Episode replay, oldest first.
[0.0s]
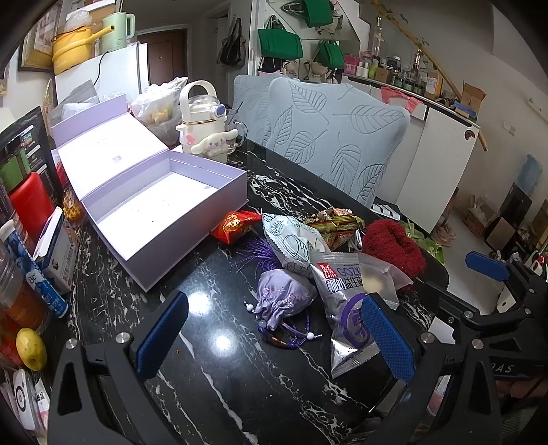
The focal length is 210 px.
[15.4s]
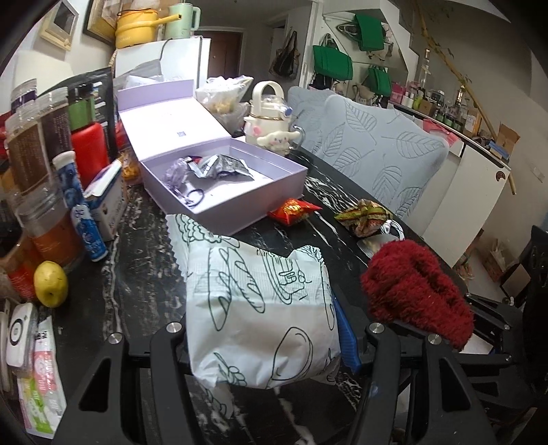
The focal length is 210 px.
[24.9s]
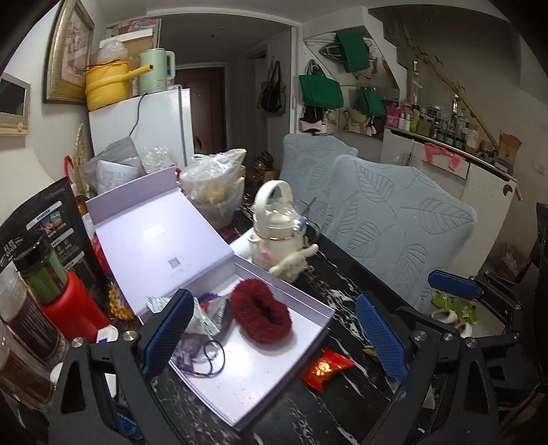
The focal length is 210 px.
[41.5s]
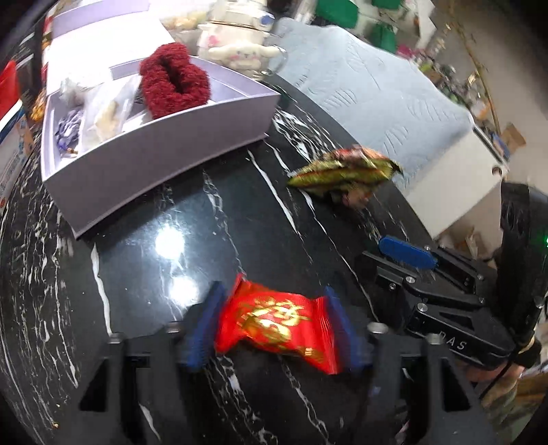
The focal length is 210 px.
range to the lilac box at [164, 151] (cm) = 13.4
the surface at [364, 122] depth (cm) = 39.2
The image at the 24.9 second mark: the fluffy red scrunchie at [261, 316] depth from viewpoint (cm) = 28.2
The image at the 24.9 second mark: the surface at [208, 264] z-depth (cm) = 36.9
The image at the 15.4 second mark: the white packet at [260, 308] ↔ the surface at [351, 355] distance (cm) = 4.3
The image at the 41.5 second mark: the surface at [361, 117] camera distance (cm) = 39.3
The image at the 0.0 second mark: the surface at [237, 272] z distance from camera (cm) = 25.3
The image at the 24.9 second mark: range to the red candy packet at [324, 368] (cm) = 23.6
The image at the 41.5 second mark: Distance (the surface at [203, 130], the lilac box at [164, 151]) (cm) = 3.7
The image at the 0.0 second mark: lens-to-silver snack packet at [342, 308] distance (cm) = 16.9
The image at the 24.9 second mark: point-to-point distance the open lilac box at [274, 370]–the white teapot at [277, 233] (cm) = 21.3
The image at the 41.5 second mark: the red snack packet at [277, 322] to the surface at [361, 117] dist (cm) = 46.9
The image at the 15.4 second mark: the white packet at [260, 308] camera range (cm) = 6.7
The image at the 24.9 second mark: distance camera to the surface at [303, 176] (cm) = 92.7
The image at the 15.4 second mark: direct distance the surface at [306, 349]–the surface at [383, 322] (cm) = 9.3
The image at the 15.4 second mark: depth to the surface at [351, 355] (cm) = 6.9
